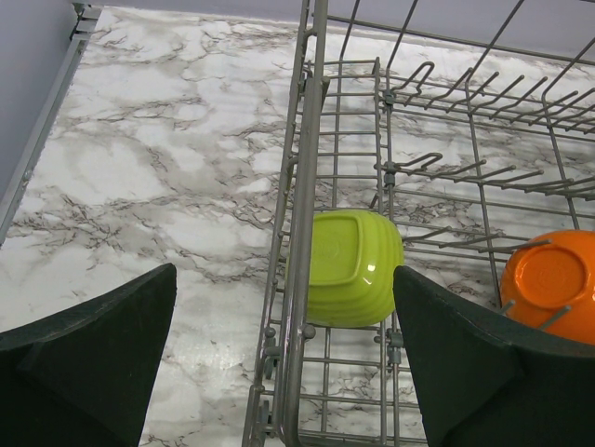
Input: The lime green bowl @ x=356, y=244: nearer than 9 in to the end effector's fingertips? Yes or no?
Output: yes
